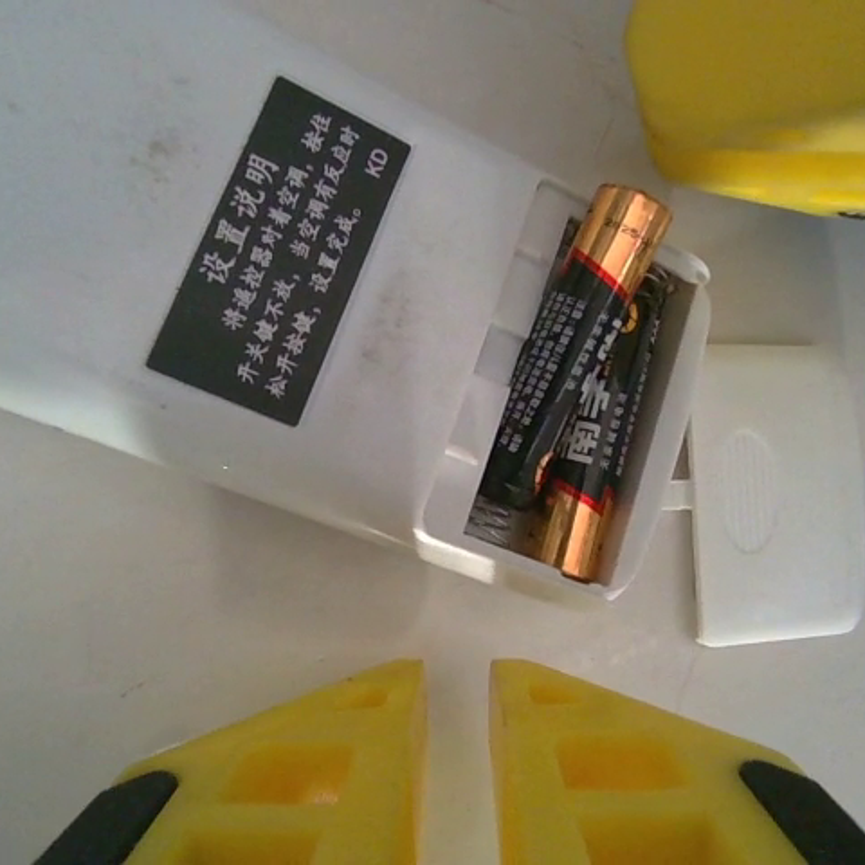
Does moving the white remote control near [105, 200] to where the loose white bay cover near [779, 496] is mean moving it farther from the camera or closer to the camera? farther
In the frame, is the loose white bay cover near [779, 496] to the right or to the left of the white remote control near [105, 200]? right
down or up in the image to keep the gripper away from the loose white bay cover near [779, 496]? down
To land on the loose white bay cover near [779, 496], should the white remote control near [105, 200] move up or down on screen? down
